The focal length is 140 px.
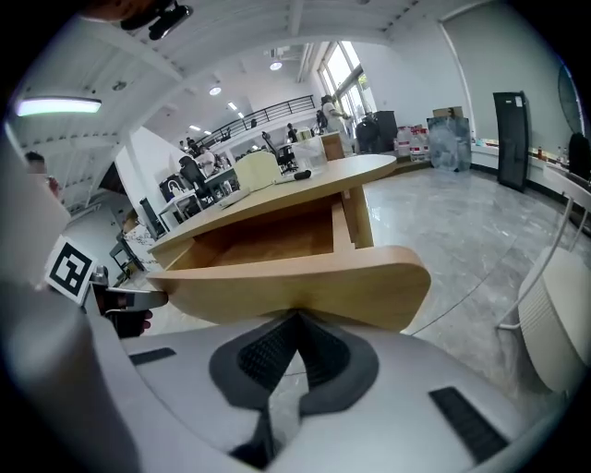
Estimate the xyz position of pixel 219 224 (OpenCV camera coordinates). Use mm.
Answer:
(-141, -29, 229)

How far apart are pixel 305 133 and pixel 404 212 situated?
0.960 meters

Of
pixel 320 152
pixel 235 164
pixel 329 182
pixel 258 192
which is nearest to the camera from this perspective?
pixel 329 182

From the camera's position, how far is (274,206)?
19.1cm

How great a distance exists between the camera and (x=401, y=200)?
1.030 metres

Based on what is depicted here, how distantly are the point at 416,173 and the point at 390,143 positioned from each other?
1279 millimetres

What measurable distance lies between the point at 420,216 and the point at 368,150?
3040mm

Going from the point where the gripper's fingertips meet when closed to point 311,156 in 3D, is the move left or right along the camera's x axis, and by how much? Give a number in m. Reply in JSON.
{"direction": "right", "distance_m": 0.033}

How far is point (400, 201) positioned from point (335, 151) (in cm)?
122.5

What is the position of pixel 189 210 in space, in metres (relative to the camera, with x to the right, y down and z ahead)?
(-2.125, -0.610, 2.303)

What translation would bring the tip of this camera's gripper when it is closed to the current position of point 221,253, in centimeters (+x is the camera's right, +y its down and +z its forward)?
(-20.1, -2.0, 24.2)

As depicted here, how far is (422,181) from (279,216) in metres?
1.839

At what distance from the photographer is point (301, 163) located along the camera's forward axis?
0.270 metres

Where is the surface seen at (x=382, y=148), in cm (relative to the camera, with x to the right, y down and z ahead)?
(174.6, -193.7, 234.3)

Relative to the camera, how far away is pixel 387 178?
1652mm

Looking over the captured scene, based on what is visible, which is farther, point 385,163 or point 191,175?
point 191,175

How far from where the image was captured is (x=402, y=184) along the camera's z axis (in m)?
1.335

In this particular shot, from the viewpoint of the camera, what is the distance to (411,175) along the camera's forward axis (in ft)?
4.960

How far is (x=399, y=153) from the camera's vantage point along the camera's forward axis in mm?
2025

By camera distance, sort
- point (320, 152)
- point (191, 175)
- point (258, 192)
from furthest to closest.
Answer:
point (191, 175) → point (258, 192) → point (320, 152)

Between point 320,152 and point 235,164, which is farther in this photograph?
point 235,164

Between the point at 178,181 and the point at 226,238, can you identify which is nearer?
the point at 226,238

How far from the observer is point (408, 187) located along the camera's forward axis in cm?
119.9

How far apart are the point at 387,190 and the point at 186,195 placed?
9.139 ft

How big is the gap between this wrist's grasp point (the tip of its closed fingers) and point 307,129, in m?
0.319

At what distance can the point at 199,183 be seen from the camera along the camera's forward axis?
7.103 feet
